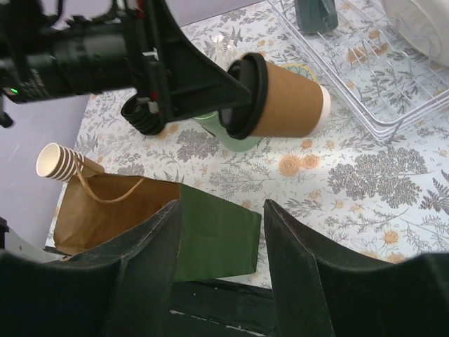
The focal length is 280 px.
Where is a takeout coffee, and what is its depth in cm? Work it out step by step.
Location: (290, 105)
Edges: (274, 65), (274, 136)
Size in pixels = 136 - 65 = 71 px
Real size ~ 7.1 cm
Depth = focal length * real size / size in pixels = 280 * 7.1 / 71 = 28.0 cm
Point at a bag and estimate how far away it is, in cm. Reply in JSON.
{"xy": [103, 217], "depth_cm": 45.6}
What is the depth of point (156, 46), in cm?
20.2
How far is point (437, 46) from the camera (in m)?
0.412
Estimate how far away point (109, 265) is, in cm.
6.4
